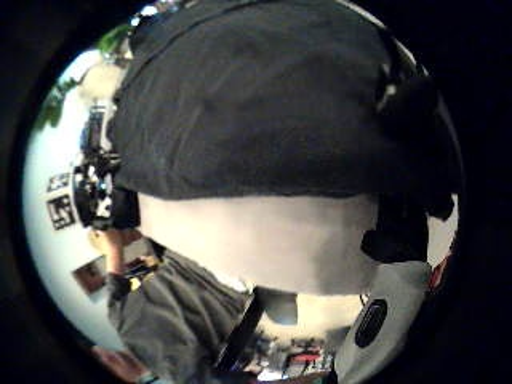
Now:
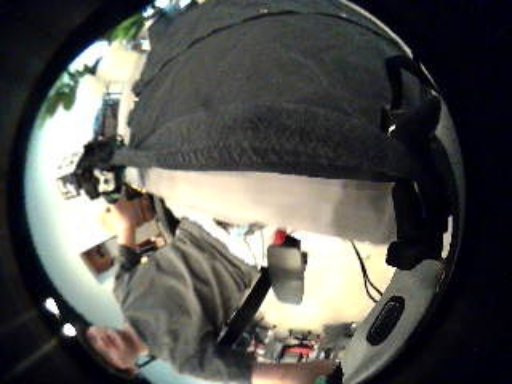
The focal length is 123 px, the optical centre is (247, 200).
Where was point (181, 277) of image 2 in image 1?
[171, 308]
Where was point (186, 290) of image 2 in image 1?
[177, 321]
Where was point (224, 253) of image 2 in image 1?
[213, 283]
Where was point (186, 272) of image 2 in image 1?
[175, 304]
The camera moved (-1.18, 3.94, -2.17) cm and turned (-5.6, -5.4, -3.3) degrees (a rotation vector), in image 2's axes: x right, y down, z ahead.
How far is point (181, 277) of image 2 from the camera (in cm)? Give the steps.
Match in image 1: (171, 308)
Lens distortion: too large to triangulate
Estimated depth ≈ 32.1 cm
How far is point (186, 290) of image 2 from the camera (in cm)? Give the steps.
Match in image 1: (177, 321)
Lens distortion: too large to triangulate
Estimated depth ≈ 29.0 cm
